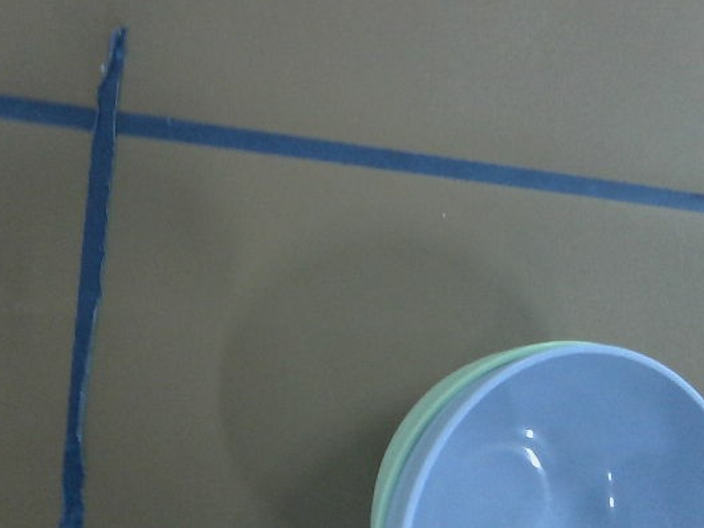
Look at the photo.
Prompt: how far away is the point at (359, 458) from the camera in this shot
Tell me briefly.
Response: The depth of the point at (359, 458) is 11.9 inches.

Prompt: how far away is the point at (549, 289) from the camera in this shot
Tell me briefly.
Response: The depth of the point at (549, 289) is 13.1 inches.

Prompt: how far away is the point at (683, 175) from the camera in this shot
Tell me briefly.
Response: The depth of the point at (683, 175) is 13.8 inches.

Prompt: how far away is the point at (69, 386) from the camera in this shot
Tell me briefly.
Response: The depth of the point at (69, 386) is 10.6 inches.

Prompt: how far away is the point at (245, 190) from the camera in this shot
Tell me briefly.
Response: The depth of the point at (245, 190) is 11.8 inches.

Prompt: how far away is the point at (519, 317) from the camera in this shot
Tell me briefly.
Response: The depth of the point at (519, 317) is 12.9 inches.

